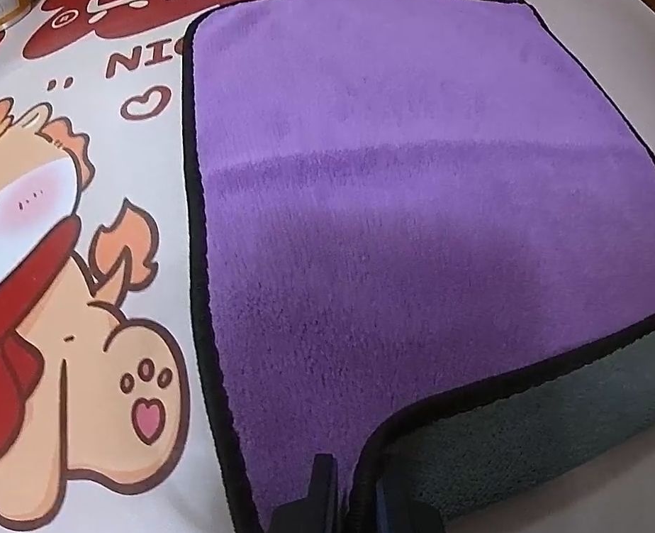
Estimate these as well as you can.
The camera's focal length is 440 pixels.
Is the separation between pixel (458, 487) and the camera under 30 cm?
Yes.
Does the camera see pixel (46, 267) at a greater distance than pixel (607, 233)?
No.
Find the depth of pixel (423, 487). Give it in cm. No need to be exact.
Approx. 12 cm.
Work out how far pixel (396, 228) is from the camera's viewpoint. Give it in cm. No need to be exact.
Approx. 18 cm.
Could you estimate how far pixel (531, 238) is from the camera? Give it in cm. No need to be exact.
Approx. 19 cm.
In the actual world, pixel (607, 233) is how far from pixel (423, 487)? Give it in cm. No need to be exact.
Approx. 17 cm.
